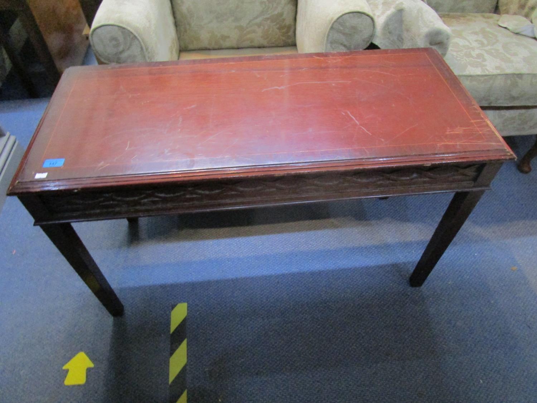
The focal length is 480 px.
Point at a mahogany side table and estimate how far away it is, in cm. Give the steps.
Position in the image: (253, 143)
Opposite edges: (24, 158), (494, 128)
Span in the image = sqrt((494 - 24)^2 + (158 - 128)^2) = 471 px
Real span ≈ 122.8 cm
Distance from the camera = focal length * real span / span in the image = 480 * 122.8 / 471 = 125.1 cm
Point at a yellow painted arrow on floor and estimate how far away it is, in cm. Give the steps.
Position in the image: (77, 369)
Opposite edges: (69, 384), (85, 353)
Span in the image = sqrt((85 - 69)^2 + (384 - 353)^2) = 35 px
Real span ≈ 10.9 cm
Distance from the camera = focal length * real span / span in the image = 480 * 10.9 / 35 = 149.5 cm
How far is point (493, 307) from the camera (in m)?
1.599
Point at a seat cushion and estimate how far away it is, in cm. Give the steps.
Position in the image: (236, 52)
Opposite edges: (179, 56), (297, 50)
Span in the image = sqrt((297 - 179)^2 + (56 - 50)^2) = 118 px
Real span ≈ 47.5 cm
Distance from the camera = focal length * real span / span in the image = 480 * 47.5 / 118 = 193.2 cm
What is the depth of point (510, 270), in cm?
169.0
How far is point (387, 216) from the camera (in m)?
1.849
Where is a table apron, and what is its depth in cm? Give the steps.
Position in the image: (251, 192)
Opposite edges: (28, 208), (496, 169)
Span in the image = sqrt((496 - 28)^2 + (208 - 169)^2) = 470 px
Real span ≈ 118.6 cm
Distance from the camera = focal length * real span / span in the image = 480 * 118.6 / 470 = 121.1 cm
